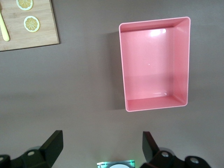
Q1. need width of the bin at <154, 64>
A1. About 10.0 inches

Q2. Camera distance of the bin at <154, 64>?
A2. About 22.7 inches

